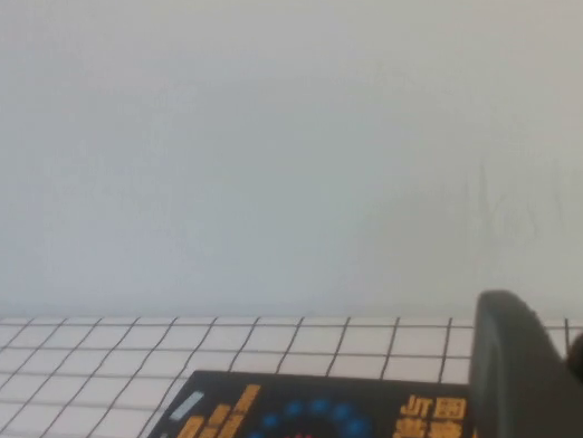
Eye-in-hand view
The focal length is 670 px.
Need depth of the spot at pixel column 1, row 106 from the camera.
24.9 inches

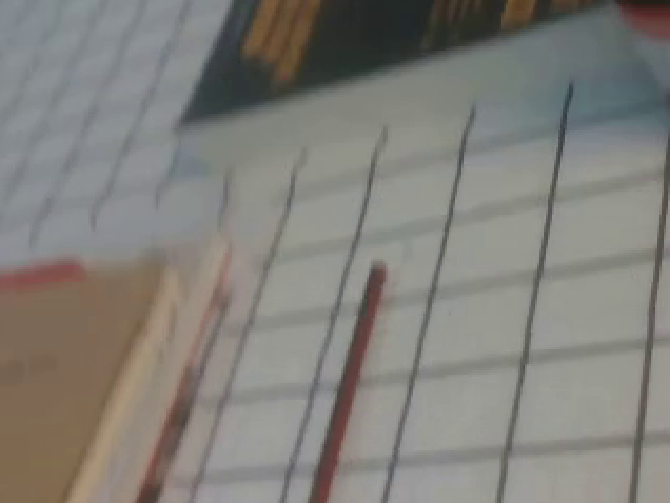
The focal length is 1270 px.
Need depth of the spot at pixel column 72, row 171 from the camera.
29.9 inches

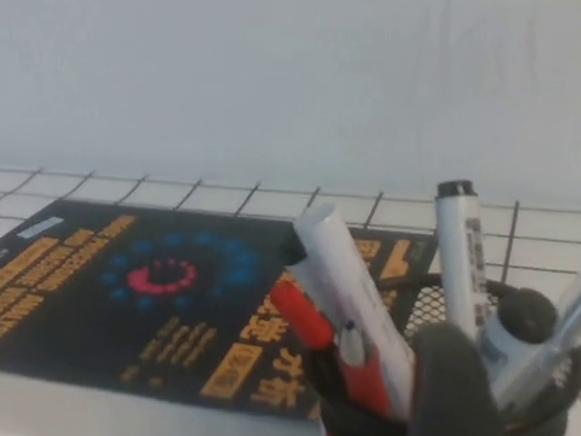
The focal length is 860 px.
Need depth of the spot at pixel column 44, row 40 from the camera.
25.6 inches

